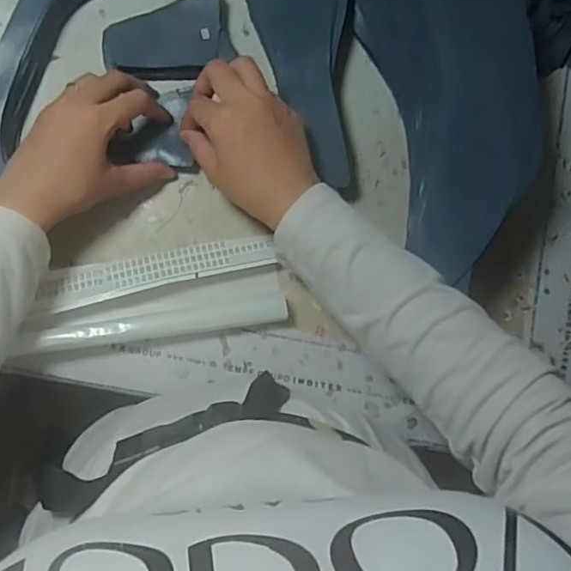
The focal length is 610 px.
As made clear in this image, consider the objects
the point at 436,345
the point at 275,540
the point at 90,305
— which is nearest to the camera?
the point at 275,540

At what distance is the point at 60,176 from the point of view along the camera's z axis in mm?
388

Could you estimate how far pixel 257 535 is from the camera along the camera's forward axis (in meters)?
0.201

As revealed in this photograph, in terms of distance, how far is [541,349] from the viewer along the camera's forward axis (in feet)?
1.656

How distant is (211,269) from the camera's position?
45.3 centimetres

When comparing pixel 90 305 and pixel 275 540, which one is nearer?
pixel 275 540

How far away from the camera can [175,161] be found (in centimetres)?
46.2

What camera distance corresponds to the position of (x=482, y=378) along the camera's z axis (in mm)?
360

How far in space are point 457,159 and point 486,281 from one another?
12.7 centimetres

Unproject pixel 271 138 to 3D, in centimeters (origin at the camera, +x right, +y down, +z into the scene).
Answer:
(-0.9, -9.7, 39.3)

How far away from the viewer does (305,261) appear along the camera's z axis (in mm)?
402

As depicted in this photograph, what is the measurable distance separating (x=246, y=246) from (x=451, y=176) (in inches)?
6.20

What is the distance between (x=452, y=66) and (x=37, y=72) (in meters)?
0.306

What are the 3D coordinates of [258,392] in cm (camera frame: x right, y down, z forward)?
(-1.7, 6.5, 37.4)

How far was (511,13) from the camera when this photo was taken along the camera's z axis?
0.432m

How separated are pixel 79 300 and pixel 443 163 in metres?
0.278

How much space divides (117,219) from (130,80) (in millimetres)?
105

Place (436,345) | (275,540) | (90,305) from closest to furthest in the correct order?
(275,540) < (436,345) < (90,305)

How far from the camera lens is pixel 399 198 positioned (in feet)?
1.633

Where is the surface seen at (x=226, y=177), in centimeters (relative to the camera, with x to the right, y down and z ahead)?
(-4.0, -7.3, 40.3)

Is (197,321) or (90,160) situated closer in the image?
(90,160)

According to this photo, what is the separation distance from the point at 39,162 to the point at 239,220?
0.508 feet

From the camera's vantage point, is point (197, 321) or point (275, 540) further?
point (197, 321)
